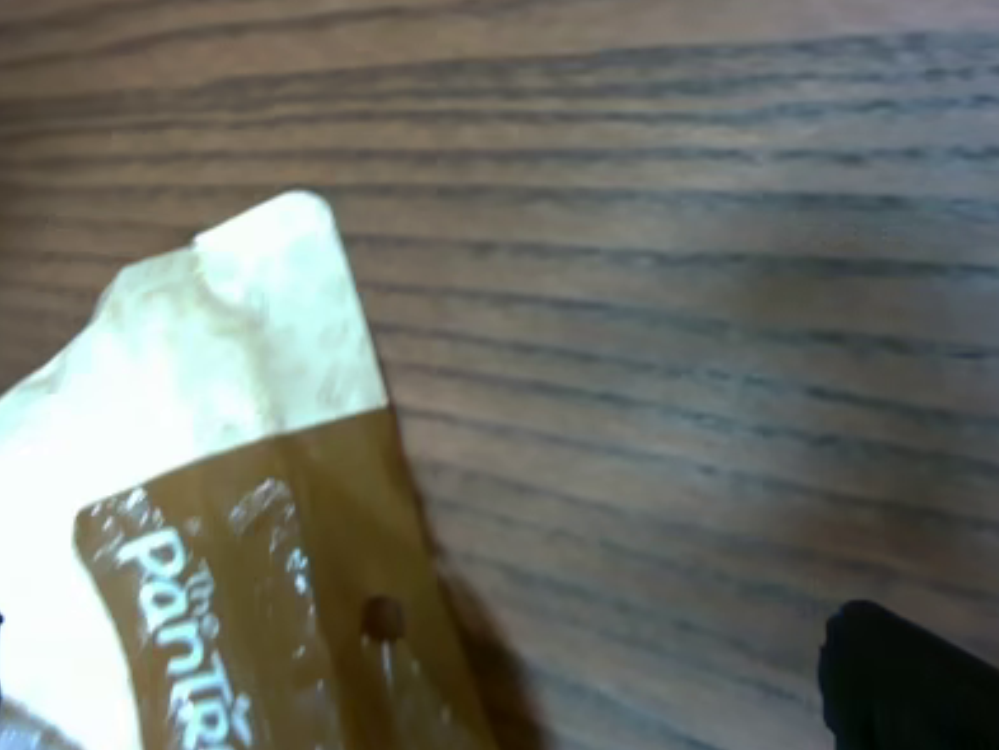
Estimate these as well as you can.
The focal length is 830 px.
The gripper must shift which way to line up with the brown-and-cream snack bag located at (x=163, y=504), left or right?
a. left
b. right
a. left
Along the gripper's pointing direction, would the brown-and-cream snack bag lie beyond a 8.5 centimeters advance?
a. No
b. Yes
a. No
